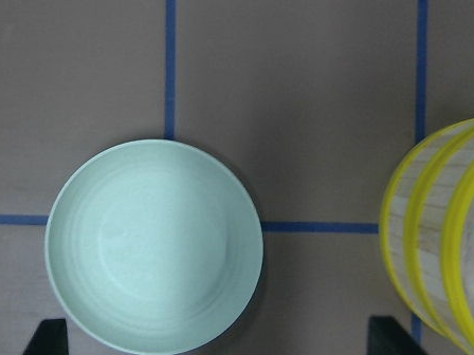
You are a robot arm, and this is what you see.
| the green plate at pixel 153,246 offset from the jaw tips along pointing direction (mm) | 328 |
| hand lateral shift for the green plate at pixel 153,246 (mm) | left 35 |
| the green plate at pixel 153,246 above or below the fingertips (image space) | above |
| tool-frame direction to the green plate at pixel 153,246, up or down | down |
